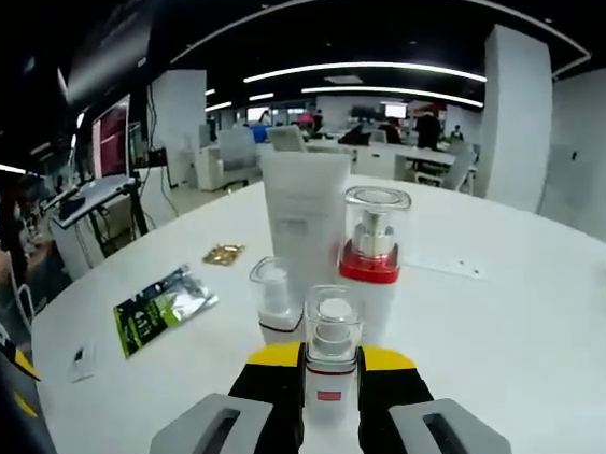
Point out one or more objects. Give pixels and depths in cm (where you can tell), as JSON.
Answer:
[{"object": "red collar", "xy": [372, 264], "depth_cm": 12.7}, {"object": "short clear-capped bottle", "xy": [273, 302]}, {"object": "small pump bottle", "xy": [332, 350], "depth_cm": 9.5}, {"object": "round white table", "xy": [531, 326]}, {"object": "big white tube", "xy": [305, 213], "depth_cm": 13.9}]

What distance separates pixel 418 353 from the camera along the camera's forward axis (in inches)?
7.40

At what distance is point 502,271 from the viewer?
11.38 inches

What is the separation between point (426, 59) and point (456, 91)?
995mm

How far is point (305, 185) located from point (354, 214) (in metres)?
0.034

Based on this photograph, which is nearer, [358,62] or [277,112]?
[358,62]

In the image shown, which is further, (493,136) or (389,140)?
(389,140)

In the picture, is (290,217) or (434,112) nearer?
(290,217)

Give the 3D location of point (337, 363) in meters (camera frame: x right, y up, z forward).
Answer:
(0.015, -0.067, 0.096)

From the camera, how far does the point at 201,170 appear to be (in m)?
3.211

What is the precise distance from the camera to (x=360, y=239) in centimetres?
13.2

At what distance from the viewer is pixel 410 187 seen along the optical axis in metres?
0.775

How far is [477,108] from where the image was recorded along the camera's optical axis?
3225 millimetres

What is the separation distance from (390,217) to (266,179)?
0.080 m

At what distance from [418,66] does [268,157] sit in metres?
4.776

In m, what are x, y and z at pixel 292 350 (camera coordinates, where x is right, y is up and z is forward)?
(-0.006, -0.055, 0.091)

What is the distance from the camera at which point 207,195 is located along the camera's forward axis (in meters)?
3.132

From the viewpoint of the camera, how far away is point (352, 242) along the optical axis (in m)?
0.136
